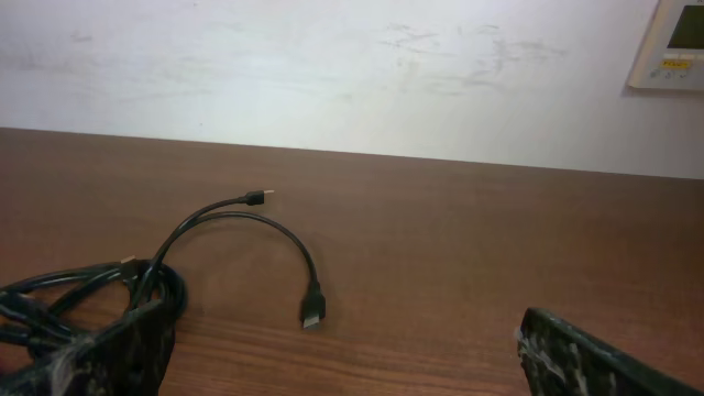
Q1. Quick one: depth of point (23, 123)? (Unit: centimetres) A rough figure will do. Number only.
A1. 69

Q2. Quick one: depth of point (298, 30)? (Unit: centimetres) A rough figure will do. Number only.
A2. 55

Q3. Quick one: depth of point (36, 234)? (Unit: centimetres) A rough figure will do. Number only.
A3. 40

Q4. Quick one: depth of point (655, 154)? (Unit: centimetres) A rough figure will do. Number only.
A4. 57

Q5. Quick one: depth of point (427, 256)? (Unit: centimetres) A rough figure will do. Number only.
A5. 39

